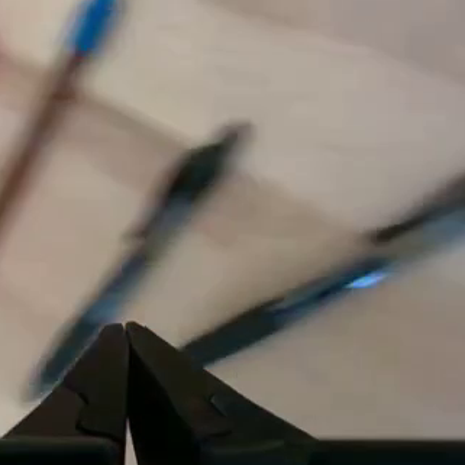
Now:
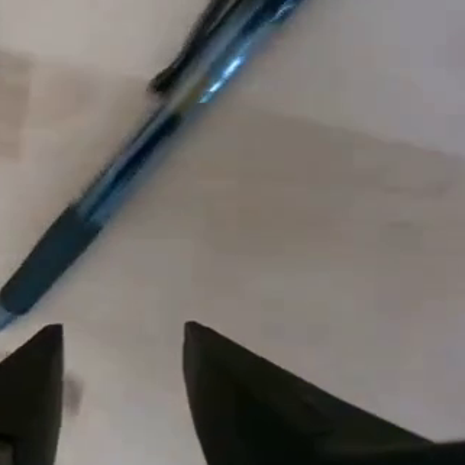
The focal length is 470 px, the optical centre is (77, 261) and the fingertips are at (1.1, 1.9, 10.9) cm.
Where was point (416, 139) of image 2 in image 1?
out of view
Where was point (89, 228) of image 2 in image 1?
[269, 325]
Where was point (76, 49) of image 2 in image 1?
[315, 192]
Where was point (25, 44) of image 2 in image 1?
[275, 176]
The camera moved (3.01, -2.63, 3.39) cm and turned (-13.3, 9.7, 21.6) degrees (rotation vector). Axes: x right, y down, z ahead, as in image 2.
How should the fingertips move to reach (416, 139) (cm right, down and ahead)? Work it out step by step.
Match in image 1: out of view, so can't triangulate
Estimated depth: about 9.5 cm
Right of the camera = (x - centre x) * depth / focal length = (416 - 77) * 9.5 / 470 = 6.9 cm
Down from the camera = (y - centre y) * depth / focal length = (139 - 261) * 9.5 / 470 = -2.5 cm
From the fingertips = (right, down, depth) - fingertips = (6.9, -2.5, 9.5) - (1.1, 1.9, 10.9) = (5.8, -4.4, -1.4) cm
Is that point where the fingertips would close? no
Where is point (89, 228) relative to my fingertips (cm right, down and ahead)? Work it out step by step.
Match in image 1: (269, 325)
Lens distortion: small
With the camera's turn undone = (269, 325) rotated by (13.3, -9.7, -21.6) degrees = (174, 159)
Parallax in x = 174 - 89 = 85 px
Pixels from centre = 174 - 77 = 97 px
Depth = (focal length * move right - pixels from centre * move ahead) / parallax = (470 * 3.01 - 97 * 3.39) / 85 = (1414.7 - 328.83) / 85 = 1085.87 / 85 = 12.8 cm
Right of the camera = (x - centre x) * depth / focal length = (89 - 77) * 12.8 / 470 = 0.3 cm
Down from the camera = (y - centre y) * depth / focal length = (228 - 261) * 12.8 / 470 = -0.9 cm
From the fingertips = (right, down, depth) - fingertips = (0.3, -0.9, 12.8) - (1.1, 1.9, 10.9) = (-0.8, -2.8, 1.9) cm
Is that point where the fingertips would close? no
